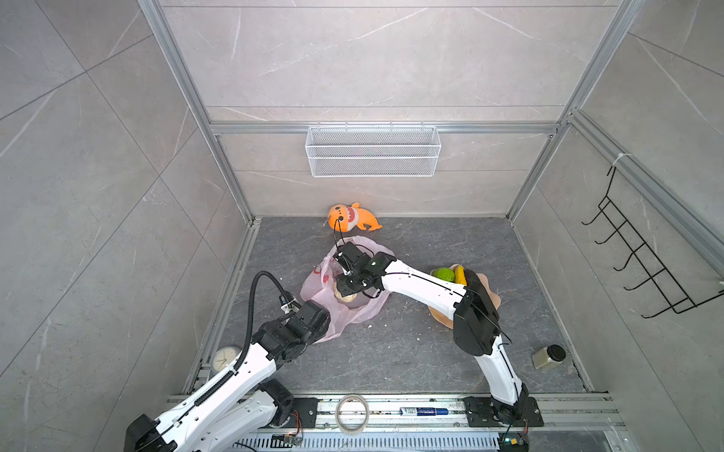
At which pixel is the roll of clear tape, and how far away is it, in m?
(351, 396), 0.761 m
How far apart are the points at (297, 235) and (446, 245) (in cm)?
62.7
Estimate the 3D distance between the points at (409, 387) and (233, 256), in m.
0.86
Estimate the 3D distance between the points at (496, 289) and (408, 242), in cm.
37.1
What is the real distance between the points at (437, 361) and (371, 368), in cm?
20.6
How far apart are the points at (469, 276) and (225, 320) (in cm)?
84.7
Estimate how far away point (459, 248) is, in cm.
112.4
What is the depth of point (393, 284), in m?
0.62
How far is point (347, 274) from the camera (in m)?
0.80
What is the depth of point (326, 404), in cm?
77.1
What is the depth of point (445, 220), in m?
1.23
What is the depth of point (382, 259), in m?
0.66
